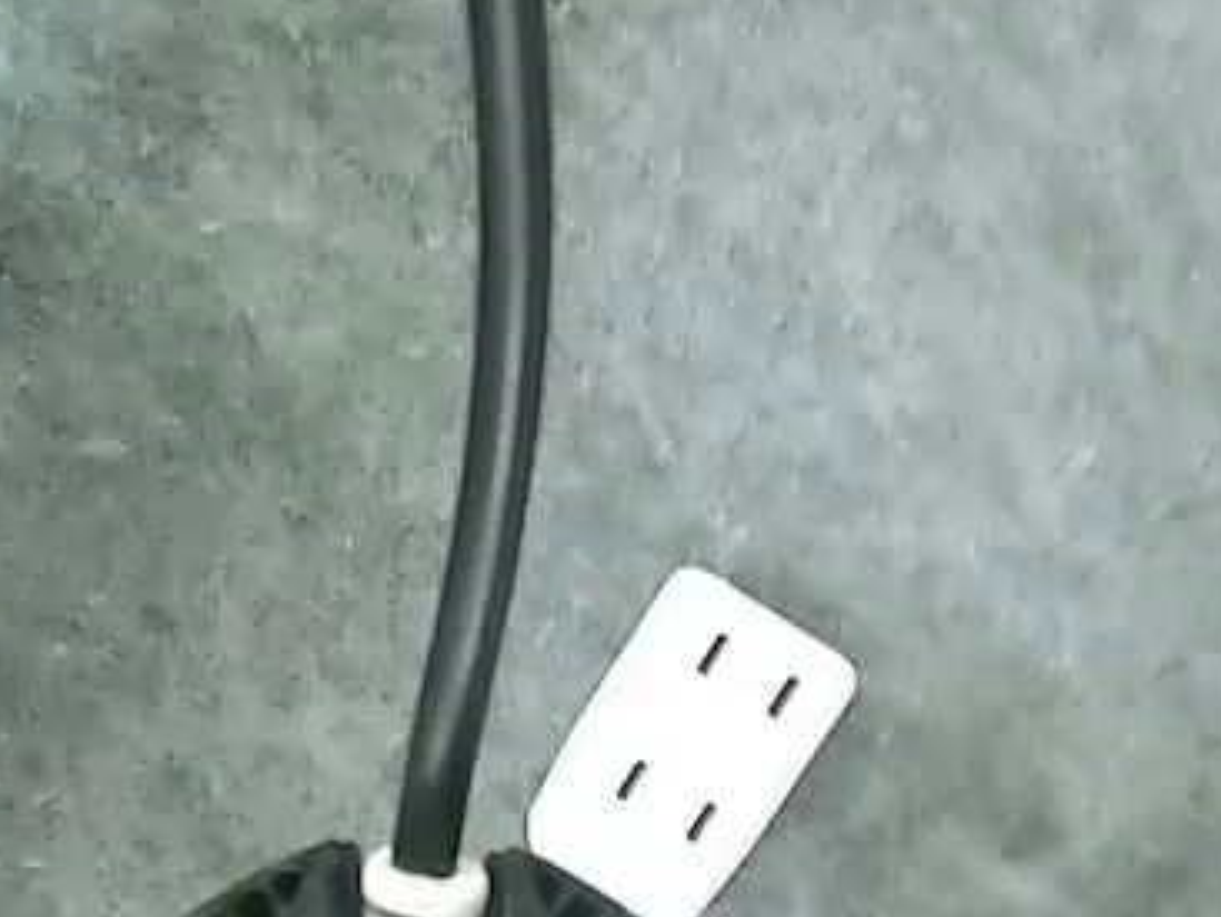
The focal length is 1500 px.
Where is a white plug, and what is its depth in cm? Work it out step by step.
Pixel: (718, 701)
Edges: (594, 694), (774, 808)
Size in pixels = √((774 − 594)² + (808 − 694)²) = 213 px
True size ≈ 3.1 cm
Distance from the camera = focal length × true size / size in pixels = 1500 × 3.1 / 213 = 21.8 cm
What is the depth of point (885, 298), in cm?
23.9
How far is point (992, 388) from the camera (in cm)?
24.0
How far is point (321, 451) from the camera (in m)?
0.235
